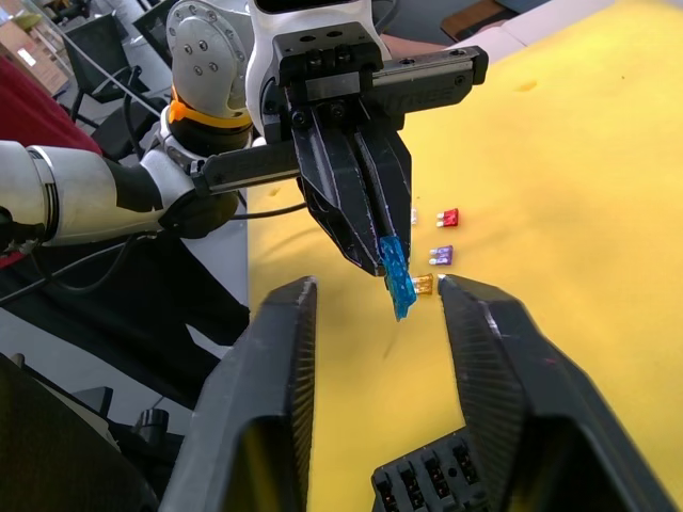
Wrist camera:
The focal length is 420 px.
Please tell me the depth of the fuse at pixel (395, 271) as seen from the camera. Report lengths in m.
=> 0.104
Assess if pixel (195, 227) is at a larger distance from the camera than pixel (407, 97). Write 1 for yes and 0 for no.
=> 1
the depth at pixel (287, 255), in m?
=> 0.431
